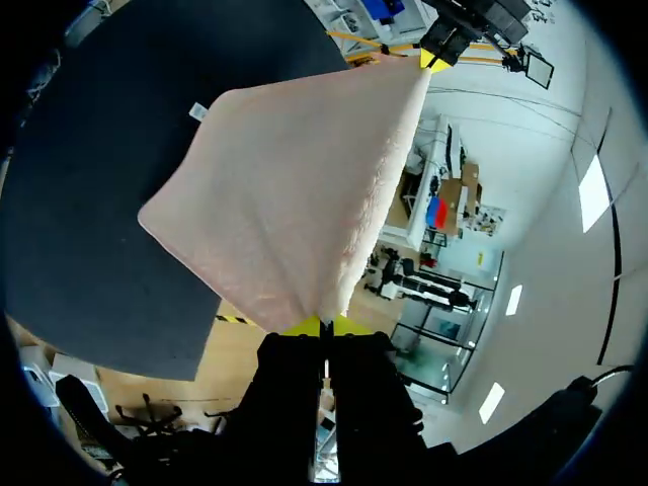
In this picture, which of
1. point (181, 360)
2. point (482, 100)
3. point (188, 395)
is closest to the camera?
point (181, 360)

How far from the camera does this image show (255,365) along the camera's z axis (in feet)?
5.053

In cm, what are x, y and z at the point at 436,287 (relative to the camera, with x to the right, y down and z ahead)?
(131.5, 55.7, 233.2)

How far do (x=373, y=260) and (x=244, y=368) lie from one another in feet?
6.039

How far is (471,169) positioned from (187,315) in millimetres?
2907

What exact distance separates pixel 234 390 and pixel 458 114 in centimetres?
344.5

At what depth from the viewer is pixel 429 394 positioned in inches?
115.77

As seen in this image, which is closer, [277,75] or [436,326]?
[277,75]

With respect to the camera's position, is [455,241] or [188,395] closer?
[188,395]

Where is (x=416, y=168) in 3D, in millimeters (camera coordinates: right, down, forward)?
(1091, -910, 2400)

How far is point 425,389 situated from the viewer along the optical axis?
304.8 cm

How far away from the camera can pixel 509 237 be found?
9.508ft

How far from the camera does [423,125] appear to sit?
6.463 ft

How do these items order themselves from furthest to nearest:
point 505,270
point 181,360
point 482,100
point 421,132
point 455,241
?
point 455,241 > point 505,270 > point 421,132 > point 482,100 > point 181,360

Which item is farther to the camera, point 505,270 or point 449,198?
point 505,270

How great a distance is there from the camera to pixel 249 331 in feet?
4.748

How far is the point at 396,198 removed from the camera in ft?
8.886

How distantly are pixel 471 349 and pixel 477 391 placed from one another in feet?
3.139

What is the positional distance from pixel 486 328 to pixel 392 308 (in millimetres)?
2012

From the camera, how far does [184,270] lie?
386 mm

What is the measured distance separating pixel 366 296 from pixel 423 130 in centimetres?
217.5

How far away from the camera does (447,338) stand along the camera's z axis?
3.440m

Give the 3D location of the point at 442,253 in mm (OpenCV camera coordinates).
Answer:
(2438, 261, 4114)
